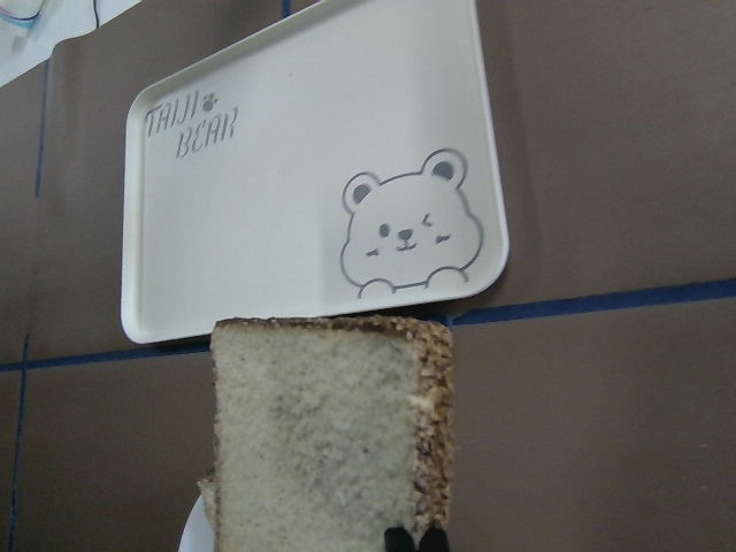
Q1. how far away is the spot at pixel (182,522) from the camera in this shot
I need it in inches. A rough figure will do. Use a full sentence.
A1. The z-distance from the camera to the spot at pixel (182,522) is 18 inches.

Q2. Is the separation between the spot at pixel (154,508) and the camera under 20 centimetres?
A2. no

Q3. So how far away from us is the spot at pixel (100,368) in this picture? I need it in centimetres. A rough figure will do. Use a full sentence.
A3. The range from the camera to the spot at pixel (100,368) is 54 centimetres.

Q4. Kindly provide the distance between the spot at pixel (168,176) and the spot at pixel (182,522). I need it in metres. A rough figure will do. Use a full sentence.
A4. Measured point to point, the spot at pixel (168,176) and the spot at pixel (182,522) are 0.32 metres apart.

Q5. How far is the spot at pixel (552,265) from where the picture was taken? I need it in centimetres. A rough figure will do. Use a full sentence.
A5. From where the picture was taken, the spot at pixel (552,265) is about 33 centimetres away.

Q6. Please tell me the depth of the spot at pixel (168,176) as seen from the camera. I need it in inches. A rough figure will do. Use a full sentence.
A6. The range from the camera to the spot at pixel (168,176) is 21 inches.

